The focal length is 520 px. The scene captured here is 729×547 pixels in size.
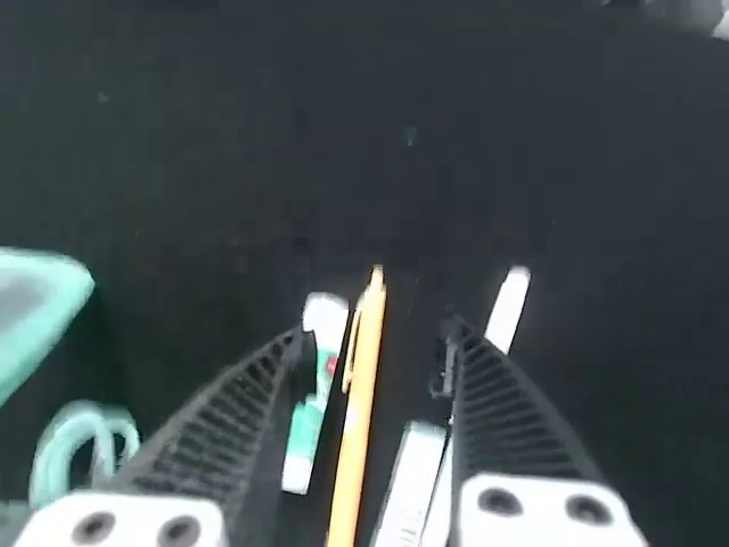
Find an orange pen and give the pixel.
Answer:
[355, 423]

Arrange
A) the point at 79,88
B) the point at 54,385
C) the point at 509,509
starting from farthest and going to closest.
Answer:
the point at 79,88 → the point at 54,385 → the point at 509,509

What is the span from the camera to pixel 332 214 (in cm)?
26.8

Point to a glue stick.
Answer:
(304, 427)

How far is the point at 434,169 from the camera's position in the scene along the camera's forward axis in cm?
28.1

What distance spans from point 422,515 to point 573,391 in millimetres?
92

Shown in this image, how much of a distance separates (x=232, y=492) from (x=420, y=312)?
0.18m

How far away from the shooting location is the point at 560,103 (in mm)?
303

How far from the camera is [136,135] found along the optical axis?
27.9 cm

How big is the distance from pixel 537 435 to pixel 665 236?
22.8 cm

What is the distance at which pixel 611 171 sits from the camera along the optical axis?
28.7 centimetres

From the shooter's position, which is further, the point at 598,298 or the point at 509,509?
the point at 598,298

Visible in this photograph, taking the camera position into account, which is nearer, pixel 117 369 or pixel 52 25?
pixel 117 369

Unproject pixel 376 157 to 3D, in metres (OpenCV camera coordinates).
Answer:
(0.010, -0.059, 0.282)

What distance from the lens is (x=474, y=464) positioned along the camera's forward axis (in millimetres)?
85

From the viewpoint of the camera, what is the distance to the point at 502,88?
305 mm

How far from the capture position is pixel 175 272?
25.1cm

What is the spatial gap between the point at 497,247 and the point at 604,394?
8.5 cm

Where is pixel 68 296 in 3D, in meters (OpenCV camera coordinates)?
(-0.124, 0.013, 0.222)
